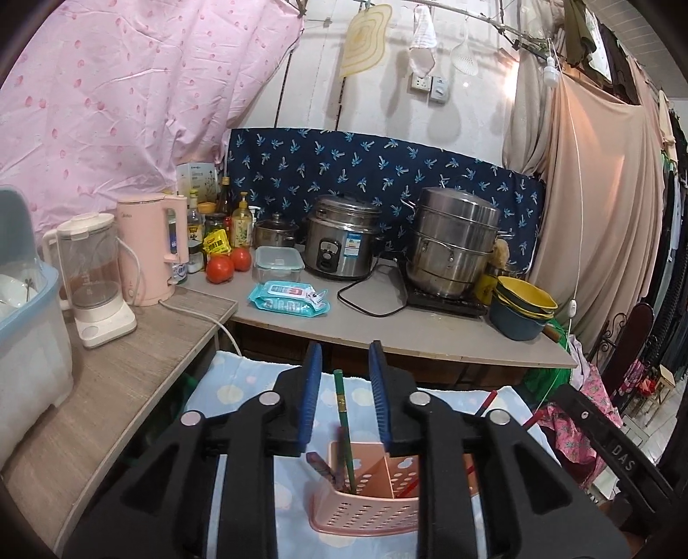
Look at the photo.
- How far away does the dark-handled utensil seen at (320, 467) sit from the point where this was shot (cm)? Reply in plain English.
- Looking through the camera, the dark-handled utensil seen at (320, 467) is about 13.4 cm away.
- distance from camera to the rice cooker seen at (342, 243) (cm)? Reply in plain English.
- From where the picture was taken, the rice cooker seen at (342, 243) is about 82.7 cm away.
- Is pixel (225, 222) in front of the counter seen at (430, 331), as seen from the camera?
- no
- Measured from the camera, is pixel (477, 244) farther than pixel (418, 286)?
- no
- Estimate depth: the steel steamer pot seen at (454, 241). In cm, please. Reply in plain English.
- From the lens, the steel steamer pot seen at (454, 241) is about 72.1 cm away.
